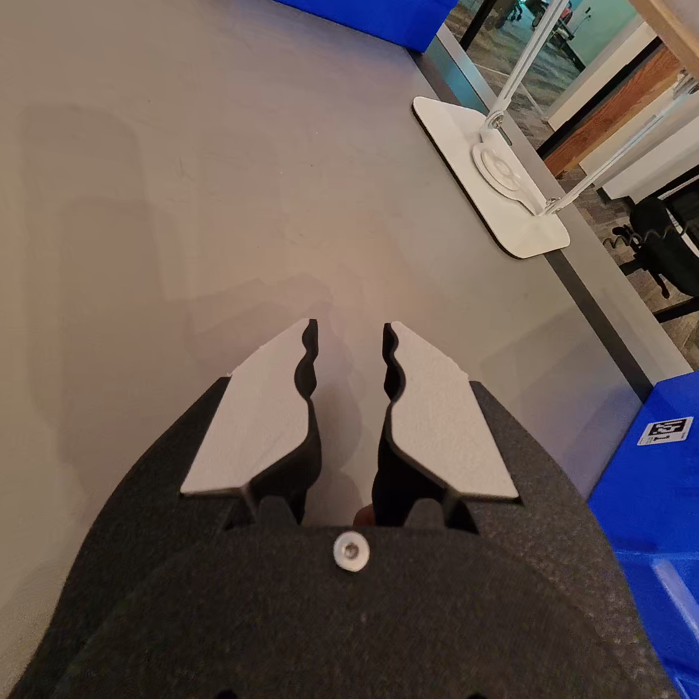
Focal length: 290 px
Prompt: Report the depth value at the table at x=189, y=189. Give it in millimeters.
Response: 172 mm.

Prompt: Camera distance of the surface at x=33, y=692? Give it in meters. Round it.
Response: 0.04 m.

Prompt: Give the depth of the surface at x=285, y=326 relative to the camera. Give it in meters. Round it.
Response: 0.17 m.

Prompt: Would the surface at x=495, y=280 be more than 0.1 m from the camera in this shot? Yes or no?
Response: Yes.

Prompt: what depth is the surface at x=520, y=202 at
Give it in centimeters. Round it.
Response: 35 cm.

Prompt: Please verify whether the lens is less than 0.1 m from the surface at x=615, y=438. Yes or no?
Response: No.

